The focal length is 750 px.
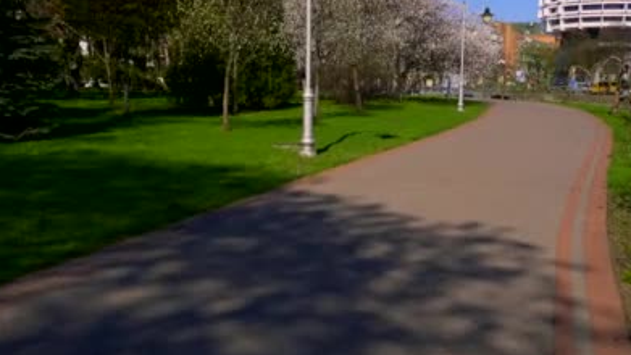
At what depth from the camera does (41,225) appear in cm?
841

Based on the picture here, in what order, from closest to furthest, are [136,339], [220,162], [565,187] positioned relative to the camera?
[136,339] → [565,187] → [220,162]

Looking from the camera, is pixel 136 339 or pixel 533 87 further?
pixel 533 87

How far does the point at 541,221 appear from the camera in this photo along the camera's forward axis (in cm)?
942

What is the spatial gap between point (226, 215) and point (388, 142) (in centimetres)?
1078

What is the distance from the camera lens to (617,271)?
7.08 meters

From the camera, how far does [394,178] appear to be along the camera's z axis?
13.0 metres

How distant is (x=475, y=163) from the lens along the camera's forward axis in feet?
51.3

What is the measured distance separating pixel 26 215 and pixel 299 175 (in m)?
5.25

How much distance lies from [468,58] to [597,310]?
5859 cm

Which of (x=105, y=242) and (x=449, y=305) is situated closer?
(x=449, y=305)

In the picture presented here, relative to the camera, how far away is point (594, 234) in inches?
346

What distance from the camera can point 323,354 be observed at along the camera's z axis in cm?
464

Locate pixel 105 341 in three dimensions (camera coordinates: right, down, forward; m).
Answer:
(-1.37, 1.07, 4.79)

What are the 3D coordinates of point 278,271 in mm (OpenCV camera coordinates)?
(-331, 840, 6599)

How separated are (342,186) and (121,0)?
741 inches

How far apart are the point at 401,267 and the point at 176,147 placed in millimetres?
11758

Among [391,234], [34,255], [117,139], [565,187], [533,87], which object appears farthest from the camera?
[533,87]

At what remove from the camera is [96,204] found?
9.78 metres

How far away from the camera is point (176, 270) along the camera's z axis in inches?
261

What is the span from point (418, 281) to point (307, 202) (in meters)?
4.13

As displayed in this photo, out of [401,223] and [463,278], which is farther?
[401,223]

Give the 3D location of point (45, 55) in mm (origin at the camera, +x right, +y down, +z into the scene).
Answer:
(-6568, -2964, 18167)
